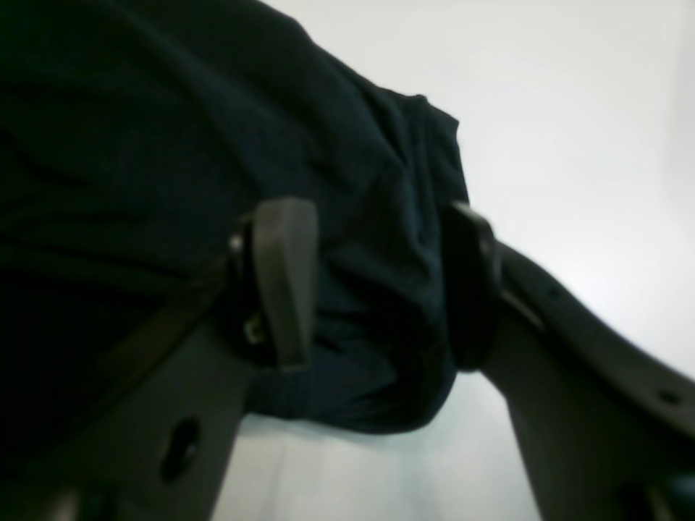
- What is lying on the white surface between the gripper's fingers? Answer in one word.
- Fabric
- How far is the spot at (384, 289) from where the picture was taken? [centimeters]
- 15.4 centimetres
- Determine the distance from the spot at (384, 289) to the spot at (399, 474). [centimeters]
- 9.2 centimetres
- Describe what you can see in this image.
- A dark piece of fabric lies loosely folded and wrinkled on a plain white surface, filling much of the left and middle of the view. Two dark gripper fingers reach in from the lower left and lower right, looking blurry in front of the fabric.
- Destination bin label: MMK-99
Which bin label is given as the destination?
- MMK-99
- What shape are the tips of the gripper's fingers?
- Blocky with rounded corners
